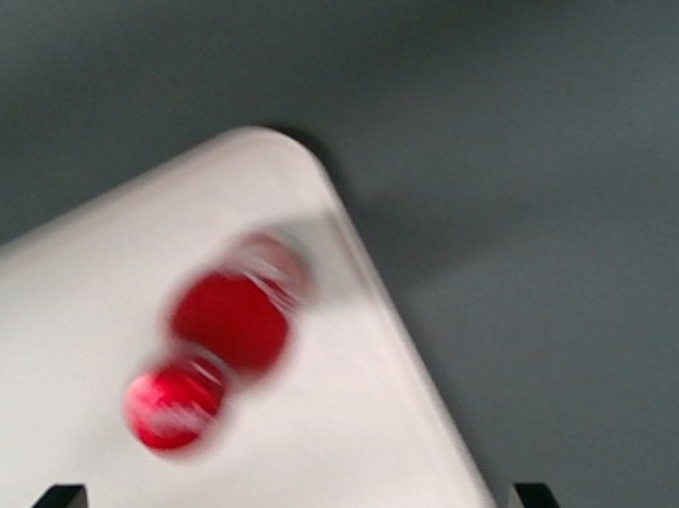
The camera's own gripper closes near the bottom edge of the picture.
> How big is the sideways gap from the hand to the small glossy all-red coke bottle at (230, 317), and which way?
2.8 centimeters left.
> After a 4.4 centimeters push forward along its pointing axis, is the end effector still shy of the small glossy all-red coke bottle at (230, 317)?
Yes.
